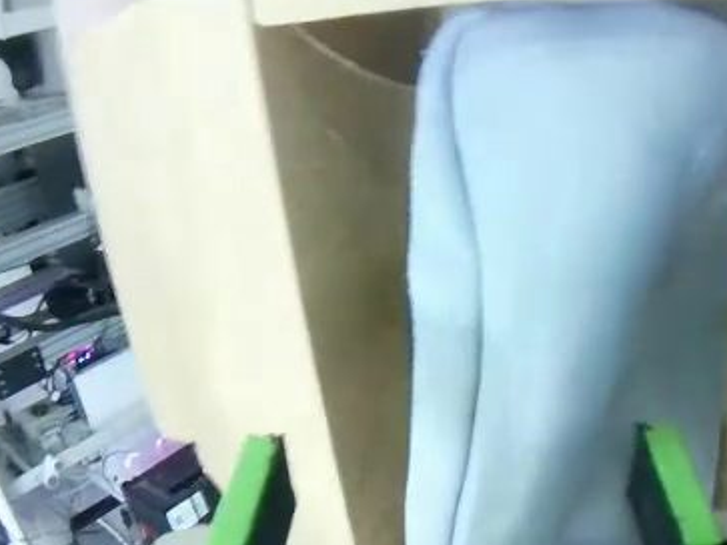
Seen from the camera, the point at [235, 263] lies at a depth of 9.5 in.
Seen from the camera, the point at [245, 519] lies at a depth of 4.8 in.
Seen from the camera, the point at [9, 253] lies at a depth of 66.4 in.
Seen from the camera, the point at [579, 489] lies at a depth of 6.0 in.
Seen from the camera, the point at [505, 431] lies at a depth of 5.8 in.
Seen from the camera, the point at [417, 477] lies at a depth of 6.7 in.
